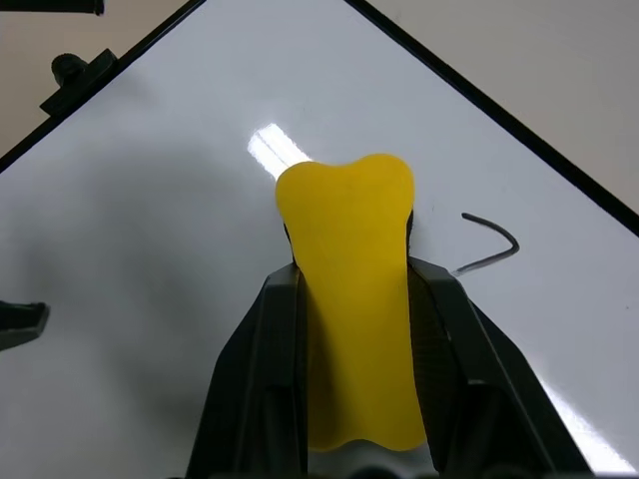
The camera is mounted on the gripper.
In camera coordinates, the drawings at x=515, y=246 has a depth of 11 cm.
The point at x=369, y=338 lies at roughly 9 cm from the camera.
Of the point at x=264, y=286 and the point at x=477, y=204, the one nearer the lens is the point at x=264, y=286.
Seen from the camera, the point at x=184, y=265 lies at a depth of 12 cm.
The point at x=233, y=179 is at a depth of 13 cm.
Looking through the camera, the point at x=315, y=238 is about 10 cm away.
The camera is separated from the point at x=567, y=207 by 11 cm.
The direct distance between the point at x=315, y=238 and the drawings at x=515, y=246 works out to 6 cm.
